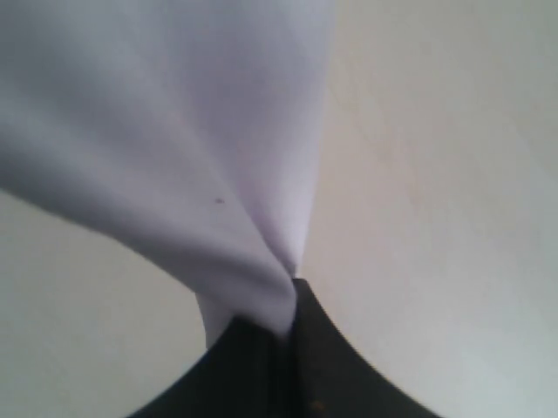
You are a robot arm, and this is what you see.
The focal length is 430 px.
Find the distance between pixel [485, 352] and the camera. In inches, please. Roughly 9.0 inches.
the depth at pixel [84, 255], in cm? 21.4 centimetres or so.
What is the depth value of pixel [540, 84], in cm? I'd estimate 20.1 centimetres.
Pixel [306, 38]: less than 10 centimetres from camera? no
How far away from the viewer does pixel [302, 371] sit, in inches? Roughly 2.9 inches.
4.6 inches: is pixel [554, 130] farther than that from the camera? yes
